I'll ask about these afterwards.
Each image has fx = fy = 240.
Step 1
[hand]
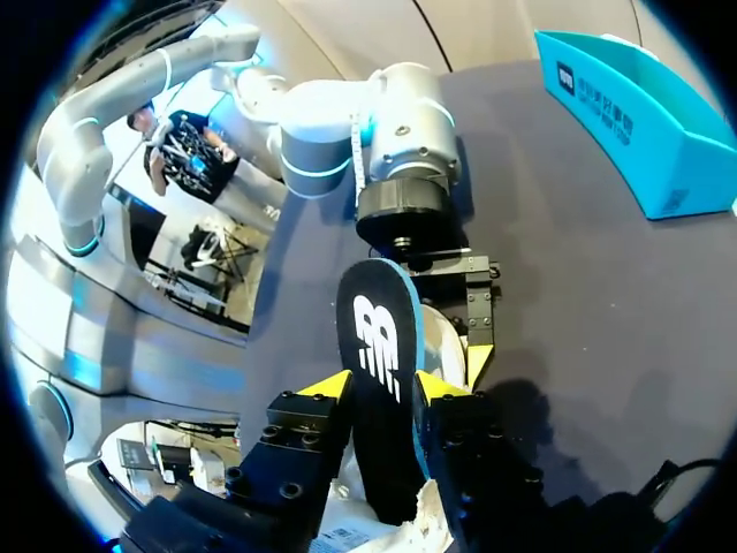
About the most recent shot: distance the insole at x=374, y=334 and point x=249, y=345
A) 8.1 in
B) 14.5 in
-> B)
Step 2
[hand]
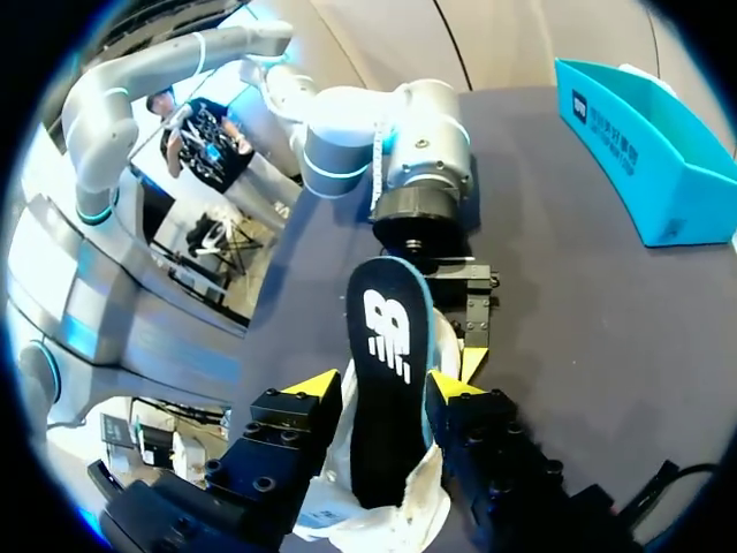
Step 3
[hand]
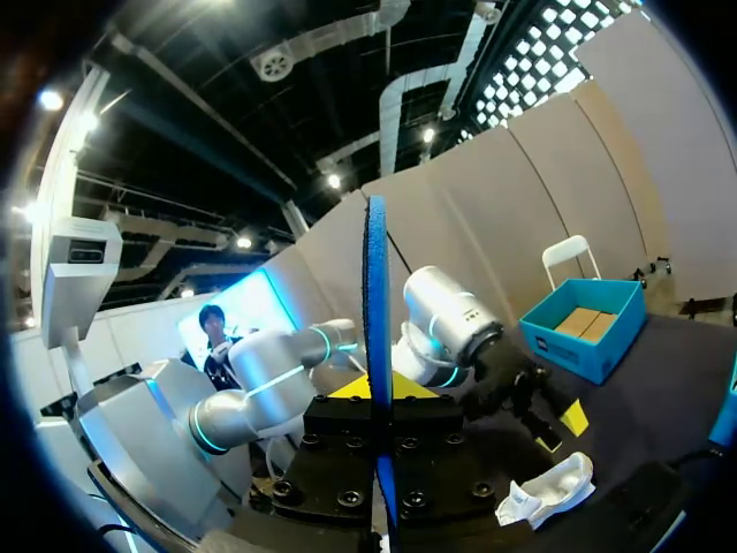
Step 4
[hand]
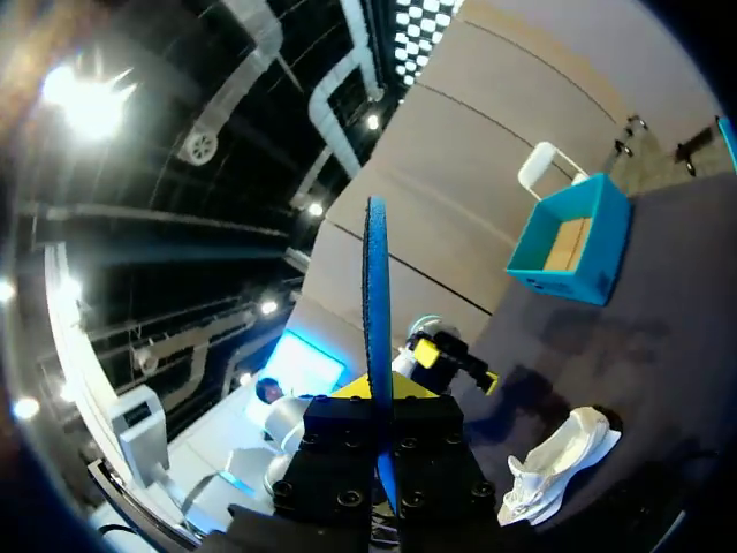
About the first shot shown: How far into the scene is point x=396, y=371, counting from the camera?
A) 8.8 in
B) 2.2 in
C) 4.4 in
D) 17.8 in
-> C)
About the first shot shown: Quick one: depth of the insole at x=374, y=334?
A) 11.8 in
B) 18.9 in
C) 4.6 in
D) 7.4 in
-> C)
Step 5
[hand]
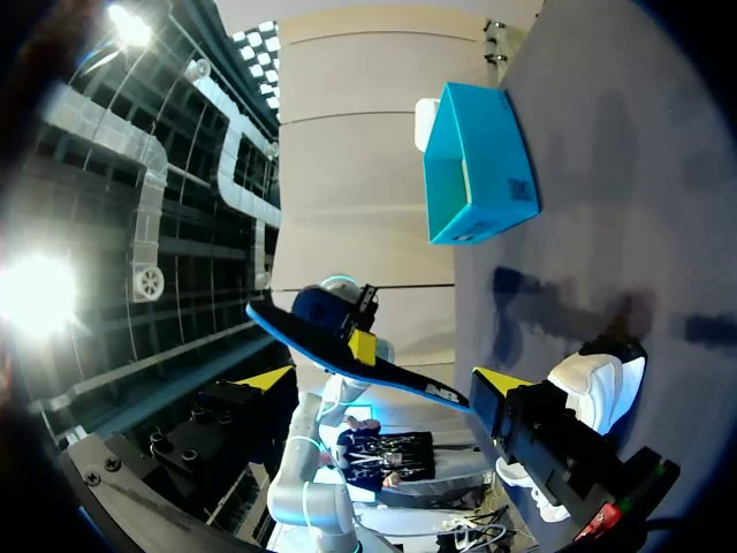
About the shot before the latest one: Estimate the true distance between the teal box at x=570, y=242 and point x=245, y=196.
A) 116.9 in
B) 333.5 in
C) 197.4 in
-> C)
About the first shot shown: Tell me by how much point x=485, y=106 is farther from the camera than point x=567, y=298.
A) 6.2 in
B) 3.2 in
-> A)
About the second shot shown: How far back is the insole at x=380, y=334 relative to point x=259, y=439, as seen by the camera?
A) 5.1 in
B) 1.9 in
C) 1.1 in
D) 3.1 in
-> D)
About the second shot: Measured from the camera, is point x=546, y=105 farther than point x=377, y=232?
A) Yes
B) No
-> A)
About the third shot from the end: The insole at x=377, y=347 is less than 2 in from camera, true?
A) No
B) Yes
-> A)
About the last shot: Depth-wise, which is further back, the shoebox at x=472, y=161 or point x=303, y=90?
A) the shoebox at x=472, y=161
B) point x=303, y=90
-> B)
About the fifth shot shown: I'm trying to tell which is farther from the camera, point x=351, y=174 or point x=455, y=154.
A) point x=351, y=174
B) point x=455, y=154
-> A)
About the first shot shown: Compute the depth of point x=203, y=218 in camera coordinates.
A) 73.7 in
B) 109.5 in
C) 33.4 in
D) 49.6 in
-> A)
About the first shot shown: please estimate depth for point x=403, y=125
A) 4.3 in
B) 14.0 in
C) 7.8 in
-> C)
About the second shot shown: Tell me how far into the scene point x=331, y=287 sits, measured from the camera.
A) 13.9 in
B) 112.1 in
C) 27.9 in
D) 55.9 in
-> A)
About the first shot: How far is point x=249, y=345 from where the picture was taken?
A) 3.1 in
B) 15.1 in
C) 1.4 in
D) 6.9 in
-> B)
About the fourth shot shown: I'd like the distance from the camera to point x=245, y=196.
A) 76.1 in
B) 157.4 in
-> B)
